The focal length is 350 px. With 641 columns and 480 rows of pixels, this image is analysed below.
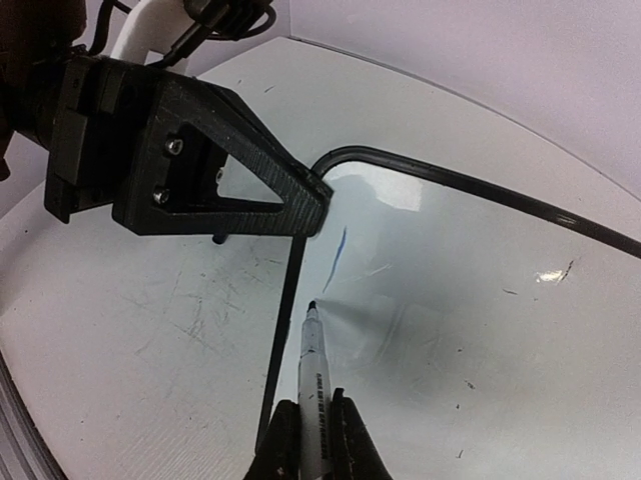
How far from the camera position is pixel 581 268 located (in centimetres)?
10.1

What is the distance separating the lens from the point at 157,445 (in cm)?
22.3

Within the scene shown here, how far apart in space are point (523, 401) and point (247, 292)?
24.0 centimetres

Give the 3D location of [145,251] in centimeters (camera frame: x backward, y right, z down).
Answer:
(-33.5, -17.7, 1.2)

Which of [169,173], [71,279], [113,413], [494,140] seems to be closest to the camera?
[169,173]

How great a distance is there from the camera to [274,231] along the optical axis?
0.436 ft

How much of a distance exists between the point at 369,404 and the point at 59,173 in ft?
0.556

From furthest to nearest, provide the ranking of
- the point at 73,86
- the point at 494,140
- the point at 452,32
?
the point at 452,32 → the point at 494,140 → the point at 73,86

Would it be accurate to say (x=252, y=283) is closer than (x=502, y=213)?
No

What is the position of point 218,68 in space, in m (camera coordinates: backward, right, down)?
(-0.575, -0.177, -0.321)

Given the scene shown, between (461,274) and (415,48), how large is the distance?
1.868ft

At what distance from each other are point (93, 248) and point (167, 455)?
241 millimetres

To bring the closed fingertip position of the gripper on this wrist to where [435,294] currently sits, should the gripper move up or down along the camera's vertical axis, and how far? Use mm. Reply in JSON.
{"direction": "up", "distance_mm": 30}

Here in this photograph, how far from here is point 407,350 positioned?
139 millimetres

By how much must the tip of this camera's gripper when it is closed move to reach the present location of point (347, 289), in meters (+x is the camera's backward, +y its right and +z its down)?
(-0.047, 0.012, -0.031)

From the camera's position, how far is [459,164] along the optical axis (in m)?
0.403

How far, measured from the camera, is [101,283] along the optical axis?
31.2cm

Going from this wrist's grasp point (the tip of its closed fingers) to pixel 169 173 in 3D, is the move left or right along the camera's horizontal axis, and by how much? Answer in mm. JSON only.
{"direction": "left", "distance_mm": 59}

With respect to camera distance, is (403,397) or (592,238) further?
(403,397)

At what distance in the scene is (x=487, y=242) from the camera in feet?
0.374

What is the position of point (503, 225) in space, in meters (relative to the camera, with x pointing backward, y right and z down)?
(-0.110, 0.067, -0.005)

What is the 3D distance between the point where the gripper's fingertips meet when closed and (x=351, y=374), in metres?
0.061

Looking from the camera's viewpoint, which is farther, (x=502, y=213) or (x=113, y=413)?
(x=113, y=413)

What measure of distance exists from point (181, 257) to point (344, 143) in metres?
0.242

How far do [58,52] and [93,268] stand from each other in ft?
0.851

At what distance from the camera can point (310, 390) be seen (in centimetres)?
9.3

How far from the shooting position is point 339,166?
0.127m
